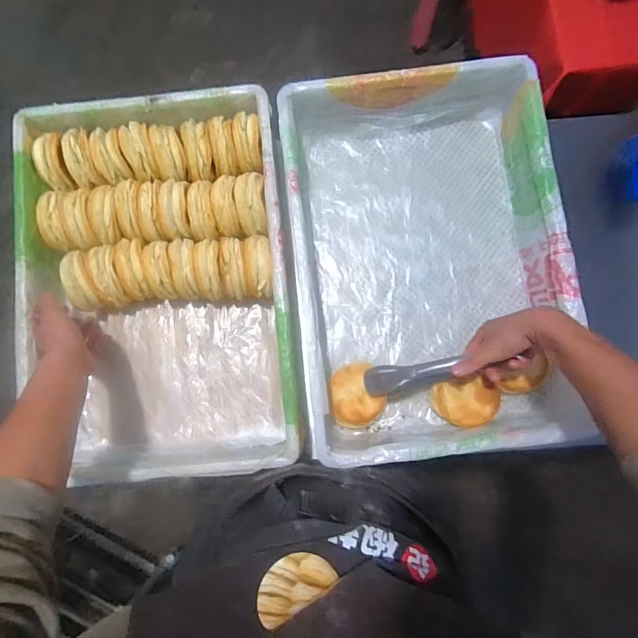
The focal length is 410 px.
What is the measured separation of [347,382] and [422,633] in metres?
0.424

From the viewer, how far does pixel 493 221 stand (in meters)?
0.745

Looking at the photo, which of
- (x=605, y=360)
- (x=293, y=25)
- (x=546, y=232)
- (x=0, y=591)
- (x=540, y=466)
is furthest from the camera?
(x=293, y=25)

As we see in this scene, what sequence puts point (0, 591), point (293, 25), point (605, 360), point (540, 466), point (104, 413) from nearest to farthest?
1. point (0, 591)
2. point (605, 360)
3. point (540, 466)
4. point (104, 413)
5. point (293, 25)

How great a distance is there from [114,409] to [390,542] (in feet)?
1.816

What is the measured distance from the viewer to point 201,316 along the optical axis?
728 millimetres

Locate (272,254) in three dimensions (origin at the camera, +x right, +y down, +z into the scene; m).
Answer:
(-0.072, -0.099, 0.624)

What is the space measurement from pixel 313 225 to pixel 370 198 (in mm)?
119

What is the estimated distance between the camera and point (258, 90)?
0.651m

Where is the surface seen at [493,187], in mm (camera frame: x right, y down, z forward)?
(322, -243, 748)

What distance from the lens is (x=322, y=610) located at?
0.268m

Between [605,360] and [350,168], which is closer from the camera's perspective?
[605,360]

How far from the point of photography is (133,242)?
2.165 ft

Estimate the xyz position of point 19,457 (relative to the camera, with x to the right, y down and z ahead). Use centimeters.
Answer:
(-31.7, 14.6, 42.8)

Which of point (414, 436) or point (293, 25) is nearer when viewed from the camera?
point (414, 436)

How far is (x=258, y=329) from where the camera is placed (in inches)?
28.51

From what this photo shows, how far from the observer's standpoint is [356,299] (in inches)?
28.53

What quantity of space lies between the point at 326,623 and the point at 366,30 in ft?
7.388

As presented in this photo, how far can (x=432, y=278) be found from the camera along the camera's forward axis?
73.8 cm

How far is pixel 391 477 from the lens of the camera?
1.882ft

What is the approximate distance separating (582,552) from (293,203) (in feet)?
1.926

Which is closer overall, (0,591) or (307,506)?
(0,591)

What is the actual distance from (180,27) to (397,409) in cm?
197.4
